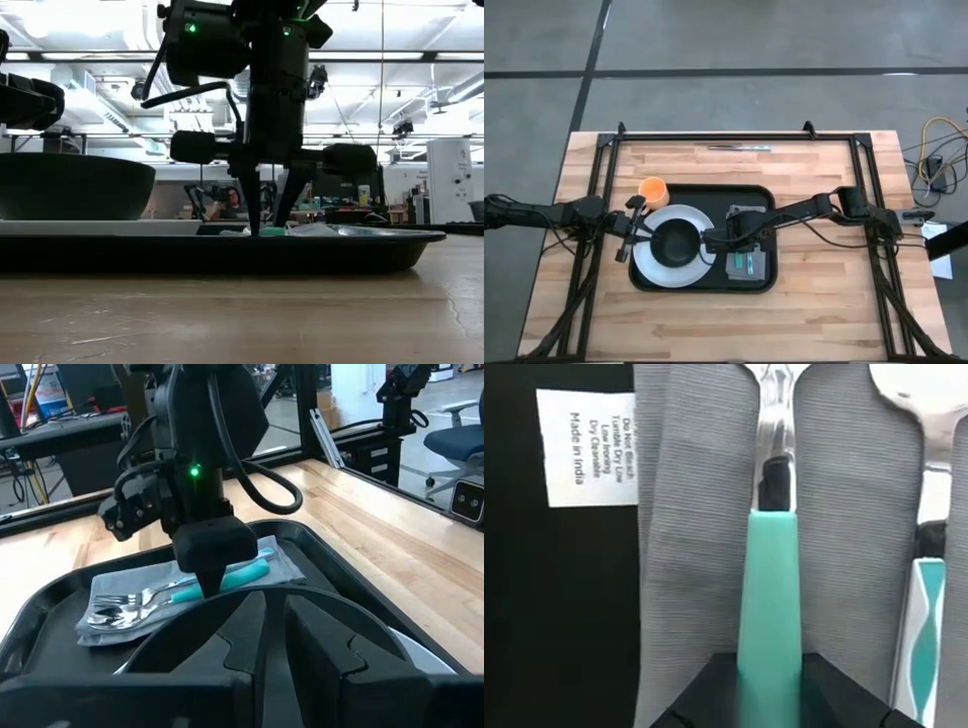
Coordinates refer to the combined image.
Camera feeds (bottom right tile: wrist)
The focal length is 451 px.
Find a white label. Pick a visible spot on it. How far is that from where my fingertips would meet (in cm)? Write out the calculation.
Where the fingertips would meet: pixel (777, 678), depth ≈ 10.9 cm
White label: pixel (583, 448), depth ≈ 10.4 cm
Ahead = object depth - fingertip depth = 10.4 - 10.9 = -0.5 cm
Right of the fingertips ≈ -4.6 cm
Down from the fingertips ≈ -5.4 cm
Distance = √(ahead² + right² + down²) = √((-0.5)² + (-4.6)² + (-5.4)²) = 7.1 cm
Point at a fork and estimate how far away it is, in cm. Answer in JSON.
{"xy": [769, 617], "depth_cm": 9.6}
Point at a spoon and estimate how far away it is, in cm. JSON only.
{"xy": [927, 533], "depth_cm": 10.1}
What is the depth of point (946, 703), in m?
0.116
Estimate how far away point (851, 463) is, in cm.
10.0
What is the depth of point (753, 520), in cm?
9.6
